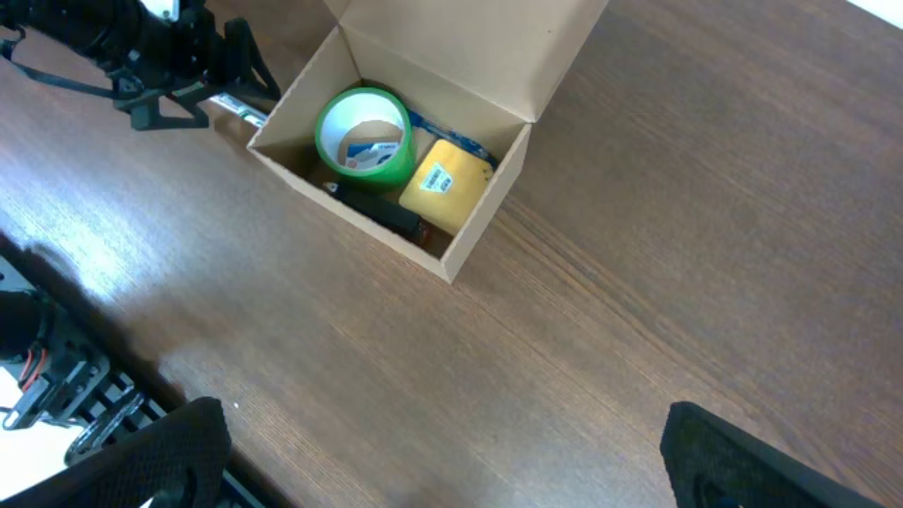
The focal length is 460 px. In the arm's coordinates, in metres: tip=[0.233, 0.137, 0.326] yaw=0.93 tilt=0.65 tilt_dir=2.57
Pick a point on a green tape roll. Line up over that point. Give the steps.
Green tape roll: pixel (364, 105)
Where the gripper would land: (467, 369)
Error right in the picture: about -0.100 m
Error up in the picture: about 0.249 m
Picture right, in the arm's axes = (cos(yaw), sin(yaw)) = (cos(0.93), sin(0.93)) = (0.598, 0.802)
Picture up, in the arm's axes = (-sin(yaw), cos(yaw)) = (-0.802, 0.598)
Move = error right * picture right + error up * picture up = -0.100 * (0.598, 0.802) + 0.249 * (-0.802, 0.598) = (-0.259, 0.069) m
Target = tip + move = (0.233, 0.137) + (-0.259, 0.069) = (-0.026, 0.206) m
Distance to move = sqrt((-0.259)^2 + 0.069^2) = 0.268 m
Already lined up (within 0.02 m)? 0.268 >= 0.02, so no
